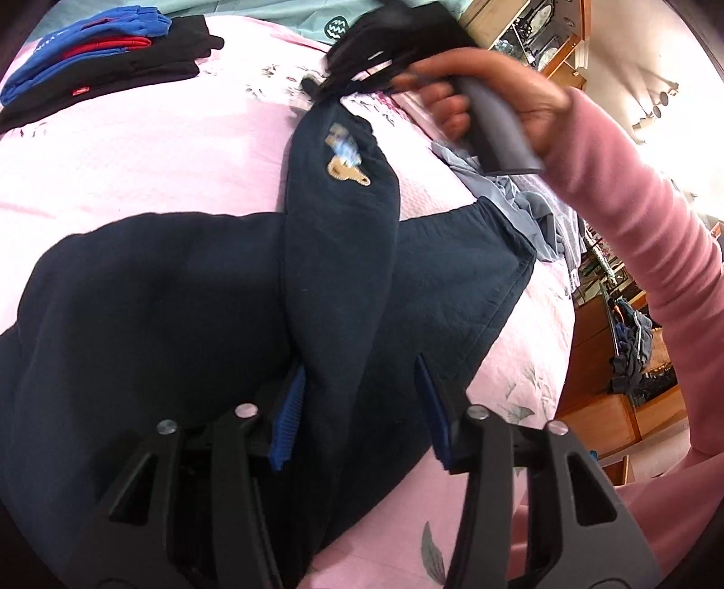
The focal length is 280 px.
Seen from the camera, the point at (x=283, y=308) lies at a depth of 13.1 centimeters.
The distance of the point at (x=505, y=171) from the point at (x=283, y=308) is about 15.7 centimeters.
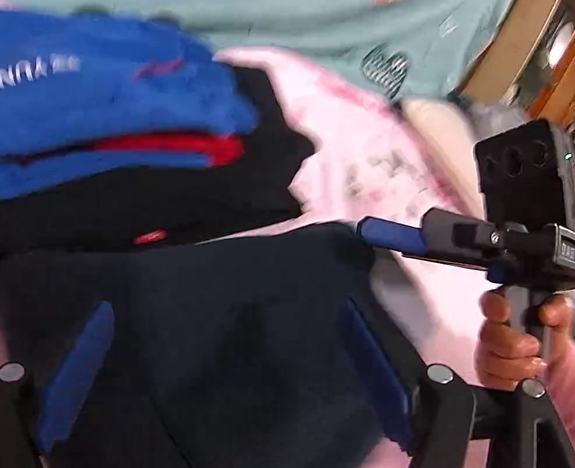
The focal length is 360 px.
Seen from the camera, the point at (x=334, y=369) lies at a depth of 17.7 centimeters.
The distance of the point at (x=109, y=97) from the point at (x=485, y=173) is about 25.6 centimeters.
